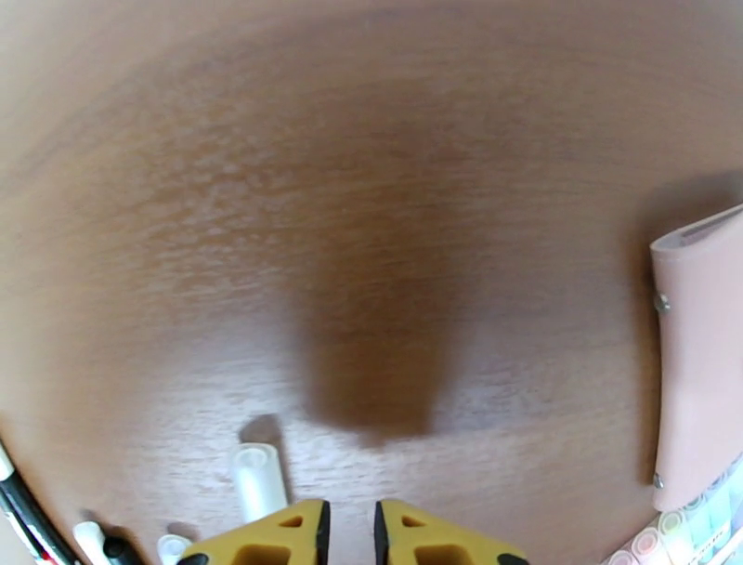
The distance from the fingertips to the white cap seen at (256,466) is 3.6 cm.
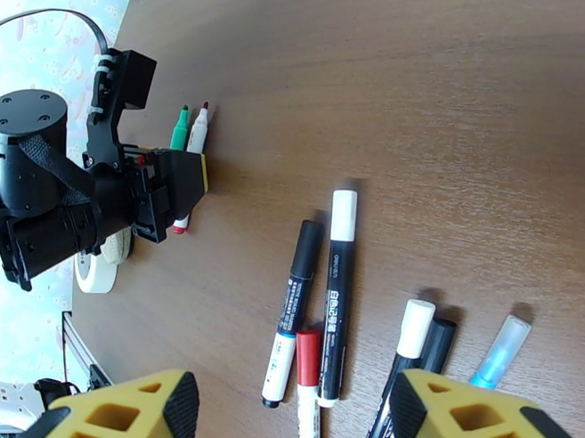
The distance from the fingertips to the red cap seen at (308,341) is 15.4 cm.
